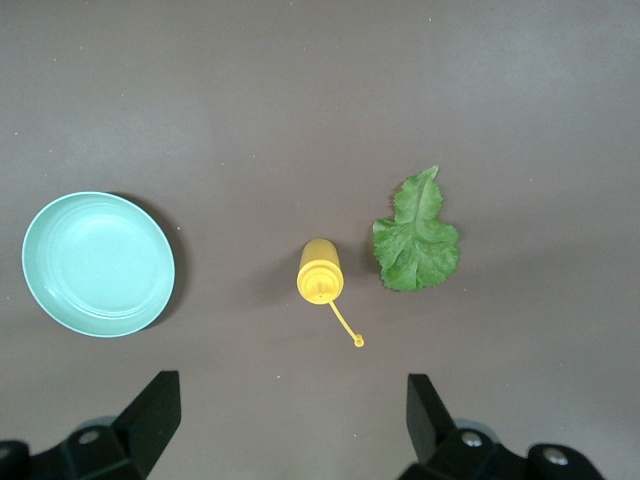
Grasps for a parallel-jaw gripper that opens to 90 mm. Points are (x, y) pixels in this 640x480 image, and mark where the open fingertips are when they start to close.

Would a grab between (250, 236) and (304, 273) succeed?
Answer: No

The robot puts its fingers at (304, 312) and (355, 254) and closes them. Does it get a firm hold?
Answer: Yes

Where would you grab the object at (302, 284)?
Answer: [[296, 306], [354, 257]]

